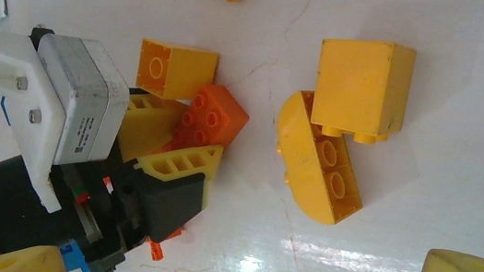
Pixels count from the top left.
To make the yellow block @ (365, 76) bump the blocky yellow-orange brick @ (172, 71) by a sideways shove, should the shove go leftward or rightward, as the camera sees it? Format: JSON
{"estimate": "leftward"}
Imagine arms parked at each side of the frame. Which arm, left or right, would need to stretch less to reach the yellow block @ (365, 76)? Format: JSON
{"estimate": "right"}
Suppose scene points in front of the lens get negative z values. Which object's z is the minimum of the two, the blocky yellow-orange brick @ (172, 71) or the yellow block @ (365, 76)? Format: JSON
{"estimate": "the blocky yellow-orange brick"}
